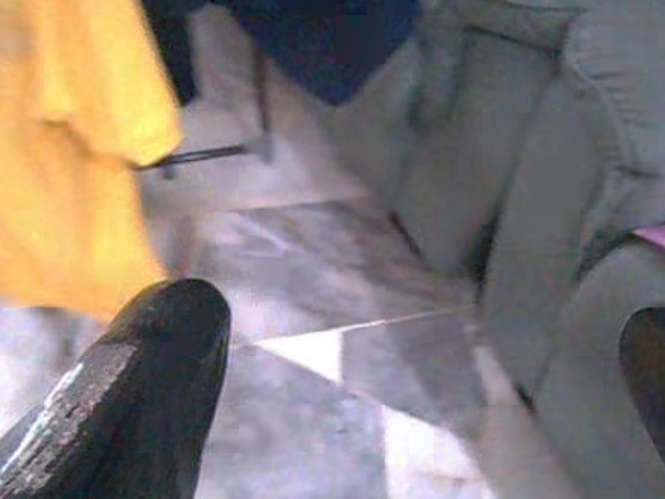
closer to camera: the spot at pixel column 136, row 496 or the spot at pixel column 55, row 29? the spot at pixel column 136, row 496
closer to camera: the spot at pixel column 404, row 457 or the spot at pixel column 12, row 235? the spot at pixel column 12, row 235
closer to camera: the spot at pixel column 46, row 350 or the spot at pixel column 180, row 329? the spot at pixel column 180, row 329
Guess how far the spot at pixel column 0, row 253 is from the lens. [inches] 30.8 in
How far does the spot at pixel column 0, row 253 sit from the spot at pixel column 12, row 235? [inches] 3.7 in
